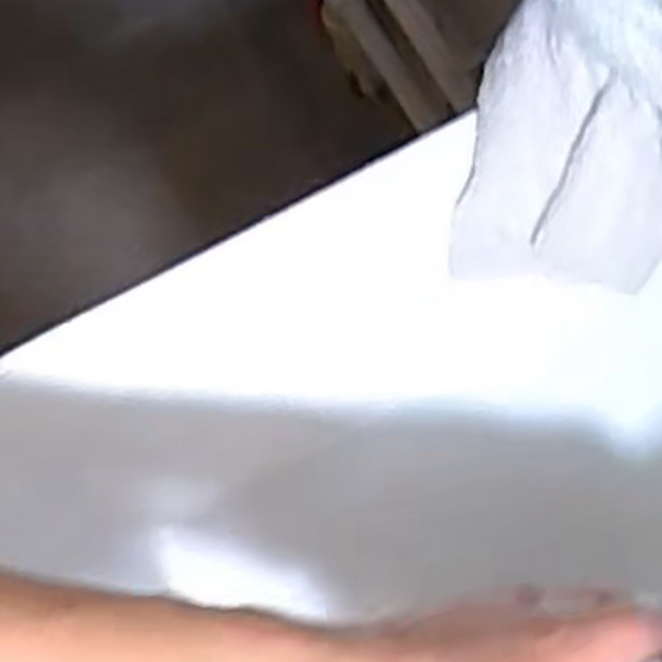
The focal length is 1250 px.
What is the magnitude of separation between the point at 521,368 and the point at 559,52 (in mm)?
147

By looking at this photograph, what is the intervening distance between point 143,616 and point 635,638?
14.9cm

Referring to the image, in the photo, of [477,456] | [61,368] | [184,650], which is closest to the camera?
[184,650]

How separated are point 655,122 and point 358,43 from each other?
2.863ft

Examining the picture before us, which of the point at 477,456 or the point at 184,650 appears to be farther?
the point at 477,456

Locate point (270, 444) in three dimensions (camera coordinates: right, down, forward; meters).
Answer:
(-0.025, 0.049, 0.557)

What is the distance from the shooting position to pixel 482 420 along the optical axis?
55.1cm

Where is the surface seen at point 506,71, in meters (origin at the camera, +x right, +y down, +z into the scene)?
(0.067, -0.100, 0.472)

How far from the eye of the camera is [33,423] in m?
0.50

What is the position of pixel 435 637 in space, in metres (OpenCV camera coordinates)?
(0.032, 0.092, 0.383)

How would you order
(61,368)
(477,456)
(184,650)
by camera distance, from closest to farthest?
(184,650) → (61,368) → (477,456)

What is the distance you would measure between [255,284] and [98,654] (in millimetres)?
181

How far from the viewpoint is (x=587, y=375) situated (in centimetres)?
54.4

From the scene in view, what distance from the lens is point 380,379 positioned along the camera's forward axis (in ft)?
1.76

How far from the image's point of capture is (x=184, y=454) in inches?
21.51

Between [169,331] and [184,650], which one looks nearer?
[184,650]

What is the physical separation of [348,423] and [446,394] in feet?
0.15

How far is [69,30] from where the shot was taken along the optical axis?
1.62m

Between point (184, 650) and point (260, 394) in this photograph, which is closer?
point (184, 650)

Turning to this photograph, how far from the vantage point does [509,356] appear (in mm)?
539

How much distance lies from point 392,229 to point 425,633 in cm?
17.8

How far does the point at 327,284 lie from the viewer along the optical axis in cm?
51.0

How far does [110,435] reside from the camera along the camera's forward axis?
529mm
